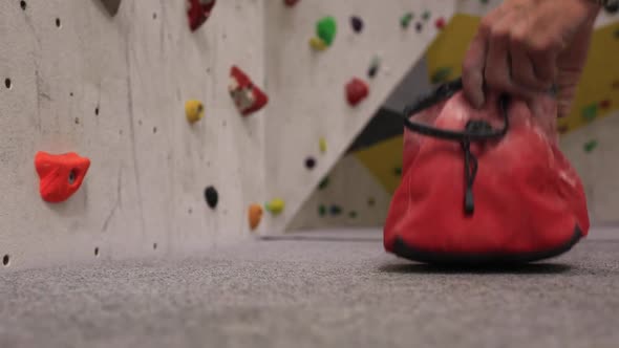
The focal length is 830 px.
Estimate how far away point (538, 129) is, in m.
1.376
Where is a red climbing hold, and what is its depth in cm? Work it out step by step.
Location: (60, 174)
Edge pixels: (39, 189), (87, 158)
Apparent size = sqrt((87 - 39)^2 + (189 - 158)^2) = 57 px
Real size: about 10.5 cm
Depth = focal length * real size / apparent size = 830 * 10.5 / 57 = 152.9 cm
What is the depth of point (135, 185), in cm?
182.0
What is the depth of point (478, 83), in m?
1.369
